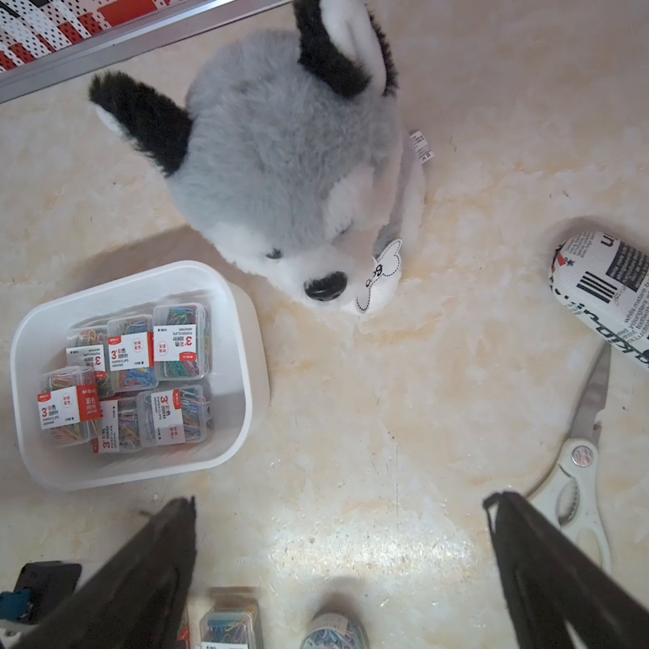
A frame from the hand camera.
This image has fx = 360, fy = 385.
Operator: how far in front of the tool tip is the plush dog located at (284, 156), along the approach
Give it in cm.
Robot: 8.6 centimetres in the pointing direction.
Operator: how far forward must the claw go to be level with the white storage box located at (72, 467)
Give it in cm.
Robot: 19.5 centimetres ahead.
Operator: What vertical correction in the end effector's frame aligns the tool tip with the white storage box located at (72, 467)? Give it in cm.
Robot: It's 19.4 centimetres down in the gripper's frame.
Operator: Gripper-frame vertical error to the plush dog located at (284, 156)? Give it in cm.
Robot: Move the gripper 7.8 centimetres up.
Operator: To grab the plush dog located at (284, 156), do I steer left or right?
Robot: Pretty sure it's left.
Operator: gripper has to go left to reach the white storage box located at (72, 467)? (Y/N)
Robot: Y
